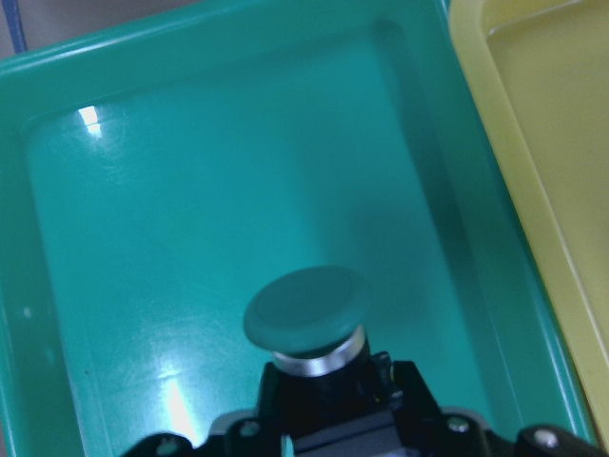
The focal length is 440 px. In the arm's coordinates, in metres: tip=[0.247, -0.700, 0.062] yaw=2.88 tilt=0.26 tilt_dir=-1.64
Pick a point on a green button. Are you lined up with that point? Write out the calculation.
Green button: pixel (309, 308)
Spot straight below the gripper: (339, 387)
Gap right in the picture ≈ -0.008 m
Gap up in the picture ≈ 0.029 m
Picture right, in the arm's axes = (cos(yaw), sin(yaw)) = (cos(2.88), sin(2.88)) = (-0.966, 0.259)
Picture up, in the arm's axes = (-sin(yaw), cos(yaw)) = (-0.259, -0.966)
Move = gap right × picture right + gap up × picture up = -0.008 × (-0.966, 0.259) + 0.029 × (-0.259, -0.966) = (0.000, -0.030) m
Goal = tip + move = (0.247, -0.700) + (0.000, -0.030) = (0.247, -0.730) m
Distance to move = √(0.000² + (-0.030)²) = 0.030 m
Lined up (within 0.02 m)? 0.030 ≥ 0.02, so no
